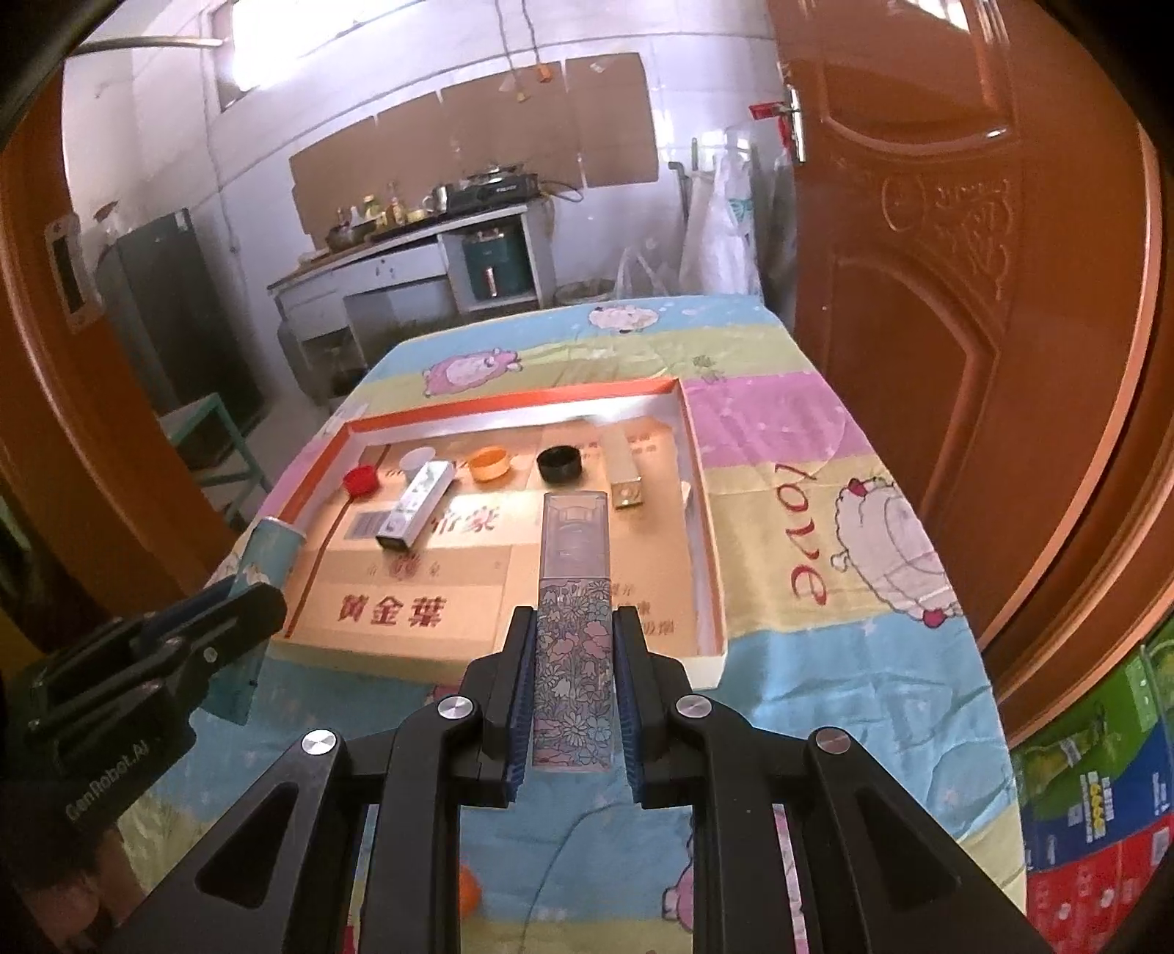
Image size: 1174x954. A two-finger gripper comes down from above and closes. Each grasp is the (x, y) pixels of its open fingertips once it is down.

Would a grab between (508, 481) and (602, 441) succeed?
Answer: No

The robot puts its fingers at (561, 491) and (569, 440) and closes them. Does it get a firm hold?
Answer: Yes

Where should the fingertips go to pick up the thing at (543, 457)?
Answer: [[560, 493], [564, 439]]

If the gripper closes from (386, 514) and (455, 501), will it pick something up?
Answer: Yes

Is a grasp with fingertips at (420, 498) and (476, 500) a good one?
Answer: No

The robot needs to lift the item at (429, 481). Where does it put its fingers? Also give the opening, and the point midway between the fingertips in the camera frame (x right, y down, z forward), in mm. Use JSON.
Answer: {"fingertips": [[384, 503], [454, 520]], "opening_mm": 68, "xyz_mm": [-112, 6, 300]}

